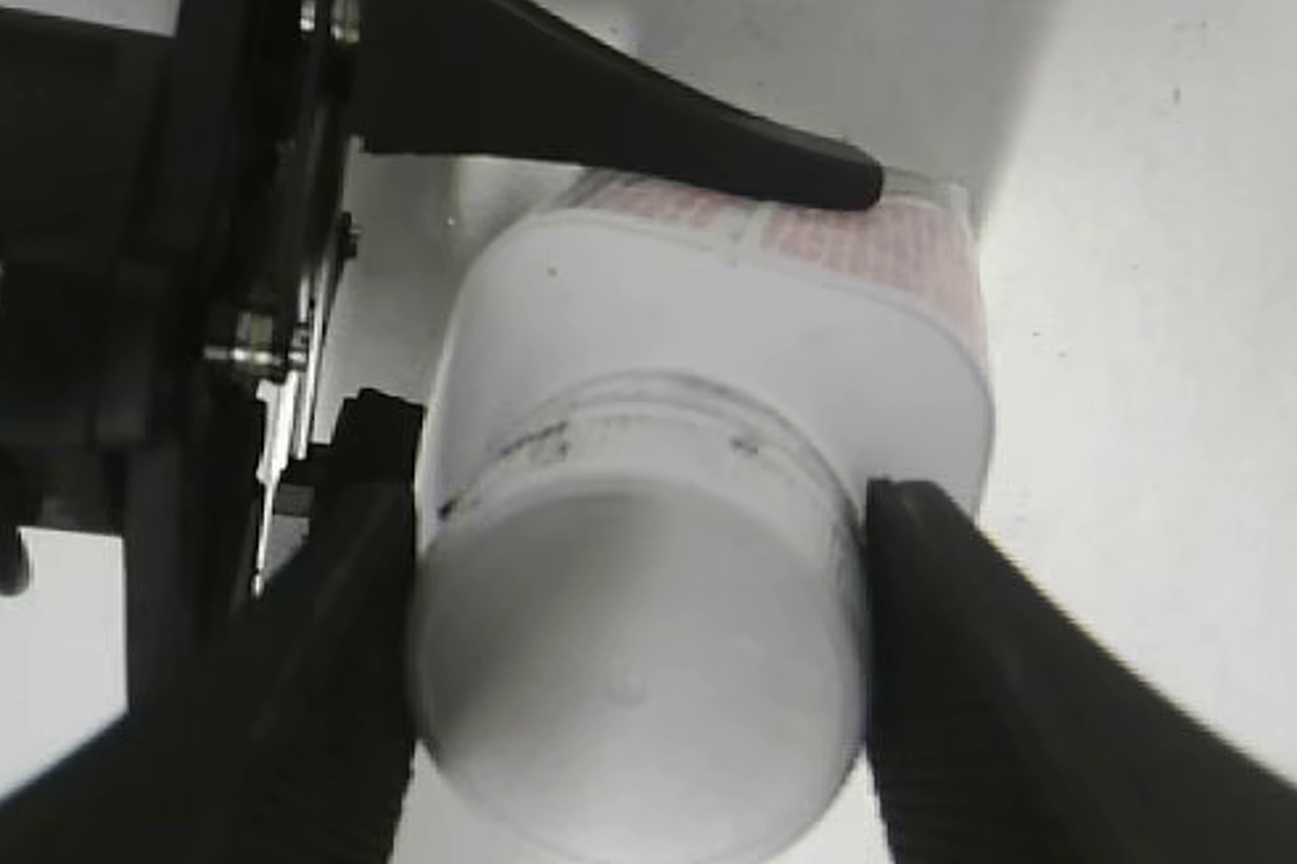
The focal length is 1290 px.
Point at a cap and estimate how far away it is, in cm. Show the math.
Pixel: (637, 688)
Endpoints: (416, 630), (862, 630)
Size in pixels = 862 − 416 = 446 px
Real size ≈ 3.7 cm
Depth = focal length × real size / size in pixels = 1290 × 3.7 / 446 = 10.7 cm
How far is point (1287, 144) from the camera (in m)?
0.201
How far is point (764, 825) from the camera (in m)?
0.108
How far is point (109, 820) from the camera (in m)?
0.070
